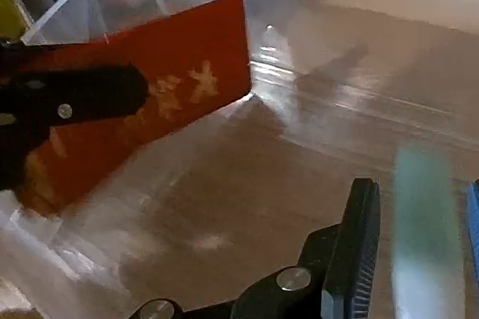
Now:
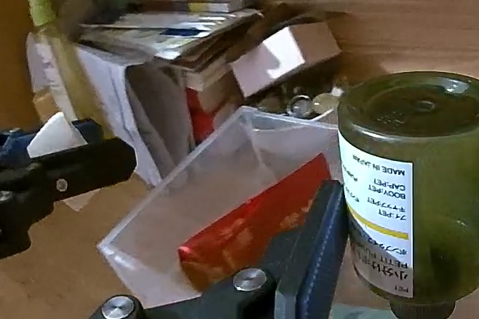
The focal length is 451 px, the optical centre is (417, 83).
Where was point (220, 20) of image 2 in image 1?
out of view
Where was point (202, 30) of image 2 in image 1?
out of view
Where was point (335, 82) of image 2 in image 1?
out of view
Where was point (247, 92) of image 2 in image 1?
out of view
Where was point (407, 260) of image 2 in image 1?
moved
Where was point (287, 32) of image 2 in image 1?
out of view
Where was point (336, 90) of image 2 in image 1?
out of view
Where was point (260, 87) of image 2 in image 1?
out of view
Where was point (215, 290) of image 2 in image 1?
on the gripper
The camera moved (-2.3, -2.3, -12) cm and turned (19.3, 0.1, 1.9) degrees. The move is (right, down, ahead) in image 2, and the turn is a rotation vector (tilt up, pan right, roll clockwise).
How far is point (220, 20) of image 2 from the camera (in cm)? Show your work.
Match in image 1: out of view, so can't triangulate
Depth ≈ 34.3 cm
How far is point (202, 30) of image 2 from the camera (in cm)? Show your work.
Match in image 1: out of view, so can't triangulate
Depth ≈ 33.2 cm
